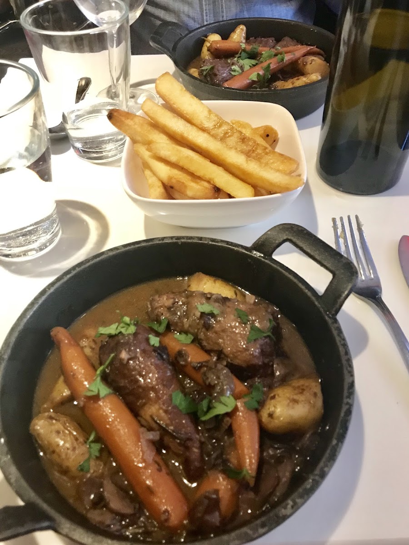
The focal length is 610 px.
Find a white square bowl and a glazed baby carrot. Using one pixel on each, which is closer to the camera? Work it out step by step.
White square bowl: pixel (221, 206), depth: about 40.0 cm
Glazed baby carrot: pixel (123, 437), depth: about 31.7 cm
Comparison: 31.7 < 40.0
Closer to the camera: glazed baby carrot
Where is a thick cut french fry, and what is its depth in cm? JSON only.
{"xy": [221, 152], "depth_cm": 40.9}
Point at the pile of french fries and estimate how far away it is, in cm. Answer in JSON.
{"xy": [202, 149], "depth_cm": 41.6}
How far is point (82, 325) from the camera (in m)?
0.377
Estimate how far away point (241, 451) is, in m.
0.313
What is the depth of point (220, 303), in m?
0.361
